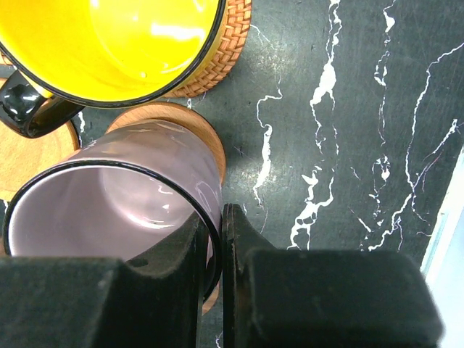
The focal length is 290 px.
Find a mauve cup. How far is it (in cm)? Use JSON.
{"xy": [127, 188], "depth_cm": 17.1}
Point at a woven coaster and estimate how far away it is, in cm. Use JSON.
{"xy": [237, 30], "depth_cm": 17.6}
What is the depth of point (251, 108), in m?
0.198
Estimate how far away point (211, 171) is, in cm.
15.0
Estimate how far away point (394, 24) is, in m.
0.181
